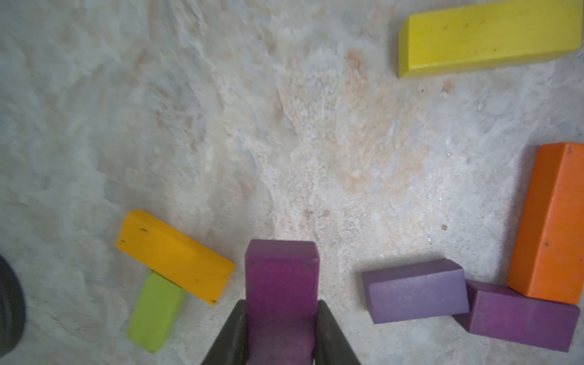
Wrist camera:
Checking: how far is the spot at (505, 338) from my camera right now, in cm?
13.1 cm

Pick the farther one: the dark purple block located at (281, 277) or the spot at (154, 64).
The spot at (154, 64)

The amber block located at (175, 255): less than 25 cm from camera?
Yes

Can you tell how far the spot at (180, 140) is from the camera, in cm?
15.4 cm

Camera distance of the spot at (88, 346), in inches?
7.1 in

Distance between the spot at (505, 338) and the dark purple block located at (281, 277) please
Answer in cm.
16.5 cm

